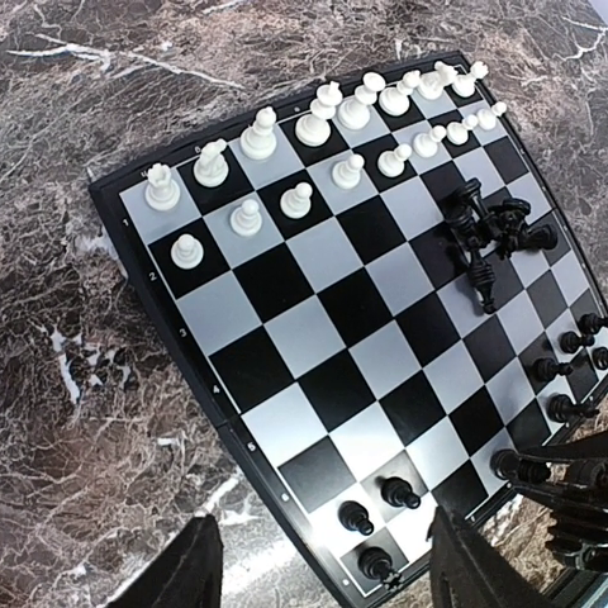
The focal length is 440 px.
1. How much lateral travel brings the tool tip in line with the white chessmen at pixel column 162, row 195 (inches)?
left by 3.1 in
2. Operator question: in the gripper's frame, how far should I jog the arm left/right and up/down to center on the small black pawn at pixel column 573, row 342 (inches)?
right by 6.8 in, down by 1.7 in
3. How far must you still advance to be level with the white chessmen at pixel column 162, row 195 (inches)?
roughly 5.6 in
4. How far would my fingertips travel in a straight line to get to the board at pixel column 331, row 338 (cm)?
roughly 13.5 cm
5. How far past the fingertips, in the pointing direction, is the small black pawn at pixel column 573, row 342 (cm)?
roughly 16.7 cm
